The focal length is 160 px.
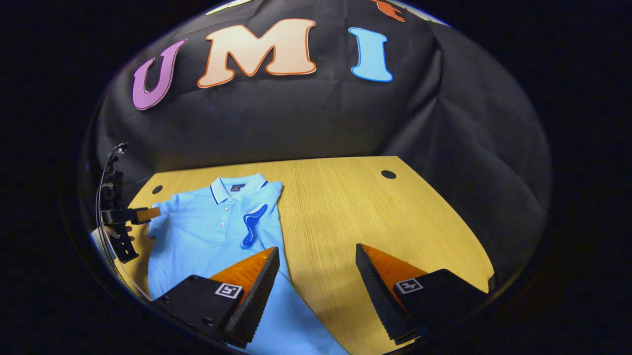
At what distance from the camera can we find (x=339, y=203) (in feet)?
1.254

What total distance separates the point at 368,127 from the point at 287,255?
0.528m

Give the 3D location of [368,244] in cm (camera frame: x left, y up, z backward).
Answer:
(-10.3, -14.2, -28.2)

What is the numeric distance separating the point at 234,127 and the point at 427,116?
83.1cm

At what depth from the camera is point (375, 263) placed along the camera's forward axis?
0.337ft

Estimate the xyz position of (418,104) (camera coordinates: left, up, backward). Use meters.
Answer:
(-0.455, 0.394, -0.516)

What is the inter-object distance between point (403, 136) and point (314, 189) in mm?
496

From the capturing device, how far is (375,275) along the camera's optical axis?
3.44 inches

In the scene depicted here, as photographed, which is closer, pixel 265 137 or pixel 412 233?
pixel 412 233

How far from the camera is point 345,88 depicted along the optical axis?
42.1 cm

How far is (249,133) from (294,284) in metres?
0.483

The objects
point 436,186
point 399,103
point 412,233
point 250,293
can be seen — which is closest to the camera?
point 250,293

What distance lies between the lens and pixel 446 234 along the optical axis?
277mm

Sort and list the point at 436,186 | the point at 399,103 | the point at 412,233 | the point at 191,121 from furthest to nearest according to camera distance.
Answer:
the point at 436,186, the point at 399,103, the point at 191,121, the point at 412,233

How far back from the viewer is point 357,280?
216 mm

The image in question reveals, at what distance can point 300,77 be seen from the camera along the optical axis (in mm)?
375

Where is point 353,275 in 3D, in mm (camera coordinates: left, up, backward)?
(-65, -186, -226)

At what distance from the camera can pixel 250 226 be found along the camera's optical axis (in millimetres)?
292

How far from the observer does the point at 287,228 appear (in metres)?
0.315

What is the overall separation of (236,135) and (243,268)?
0.482 metres

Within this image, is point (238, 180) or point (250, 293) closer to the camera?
point (250, 293)

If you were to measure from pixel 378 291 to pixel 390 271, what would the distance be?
20mm
